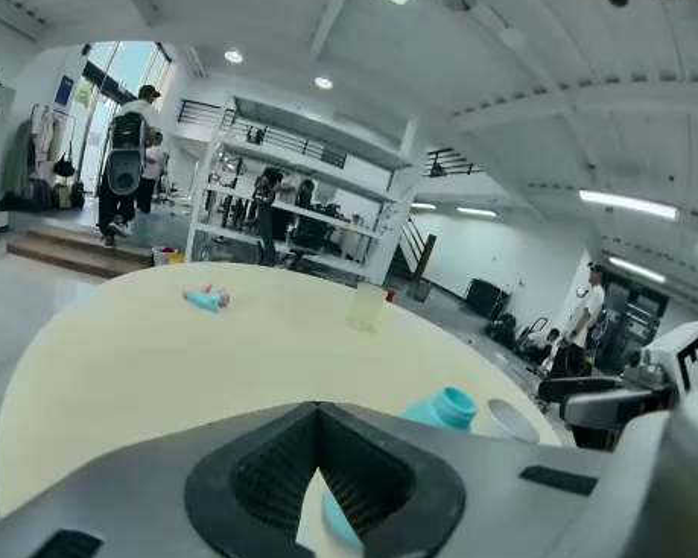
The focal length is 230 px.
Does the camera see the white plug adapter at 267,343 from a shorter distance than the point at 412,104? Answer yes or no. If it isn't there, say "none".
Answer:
none
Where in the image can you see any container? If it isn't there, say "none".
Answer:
441,408
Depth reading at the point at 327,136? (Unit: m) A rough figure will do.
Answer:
about 2.1m
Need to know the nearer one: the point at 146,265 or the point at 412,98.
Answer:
the point at 146,265
